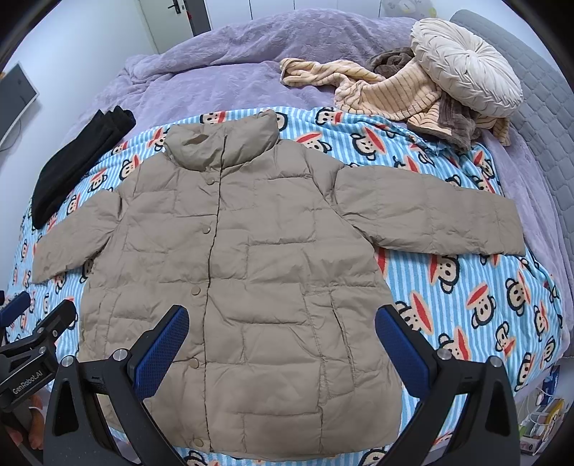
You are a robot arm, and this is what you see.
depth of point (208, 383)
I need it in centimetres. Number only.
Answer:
23.7
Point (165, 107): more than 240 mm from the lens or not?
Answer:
Yes
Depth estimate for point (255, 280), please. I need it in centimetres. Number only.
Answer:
30.1
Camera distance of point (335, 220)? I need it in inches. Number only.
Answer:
13.1
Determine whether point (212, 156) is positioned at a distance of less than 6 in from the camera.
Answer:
No
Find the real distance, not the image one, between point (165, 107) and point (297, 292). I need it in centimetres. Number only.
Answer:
66.9
